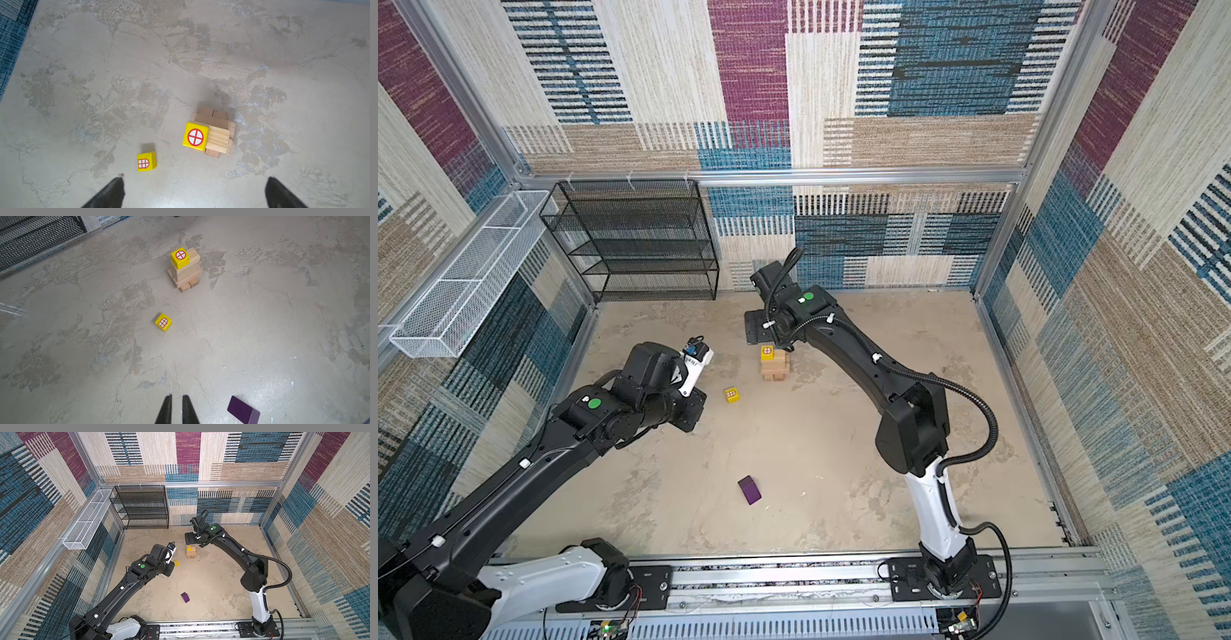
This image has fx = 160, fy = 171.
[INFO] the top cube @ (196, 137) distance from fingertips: 4 inches
